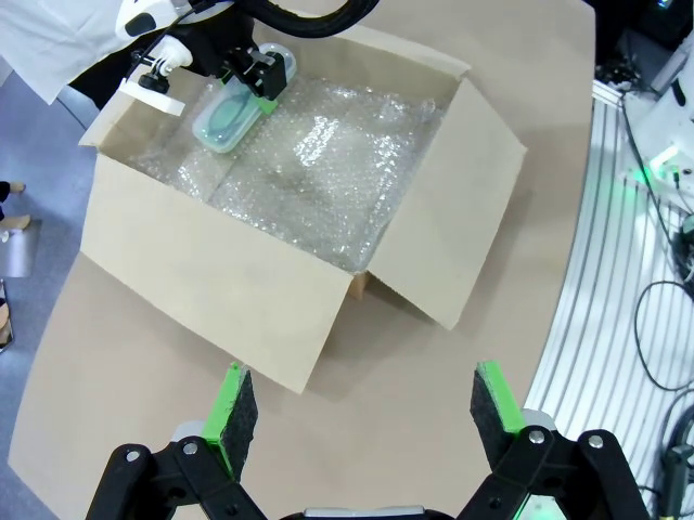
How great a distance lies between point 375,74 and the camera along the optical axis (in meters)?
0.45

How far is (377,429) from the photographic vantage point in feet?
1.27

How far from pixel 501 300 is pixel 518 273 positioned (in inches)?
1.56

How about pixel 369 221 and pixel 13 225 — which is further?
pixel 13 225

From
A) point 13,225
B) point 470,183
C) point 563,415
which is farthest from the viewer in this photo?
point 13,225

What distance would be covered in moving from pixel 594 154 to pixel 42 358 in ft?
3.21

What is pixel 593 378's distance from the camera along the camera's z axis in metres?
0.51

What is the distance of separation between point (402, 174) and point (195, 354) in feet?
1.03

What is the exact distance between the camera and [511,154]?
0.41 meters

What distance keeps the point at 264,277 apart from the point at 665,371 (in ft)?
2.19

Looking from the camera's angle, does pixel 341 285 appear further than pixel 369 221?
No

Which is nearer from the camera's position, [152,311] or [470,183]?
[470,183]

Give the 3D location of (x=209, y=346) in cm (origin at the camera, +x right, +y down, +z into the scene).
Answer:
(-15.4, 9.0, 41.9)

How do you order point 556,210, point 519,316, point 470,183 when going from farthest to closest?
point 556,210
point 519,316
point 470,183

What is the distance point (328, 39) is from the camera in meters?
0.43

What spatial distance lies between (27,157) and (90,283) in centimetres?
198.8

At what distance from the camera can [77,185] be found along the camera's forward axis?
1540mm

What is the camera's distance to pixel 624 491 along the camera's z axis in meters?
0.07

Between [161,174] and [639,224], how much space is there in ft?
2.59

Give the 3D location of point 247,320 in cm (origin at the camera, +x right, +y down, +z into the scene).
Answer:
(-9.4, 5.1, 36.3)

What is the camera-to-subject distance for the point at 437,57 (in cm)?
44.6

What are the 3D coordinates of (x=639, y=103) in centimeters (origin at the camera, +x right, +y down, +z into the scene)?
(67.1, -37.3, 66.6)

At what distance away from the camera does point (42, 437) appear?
392 millimetres
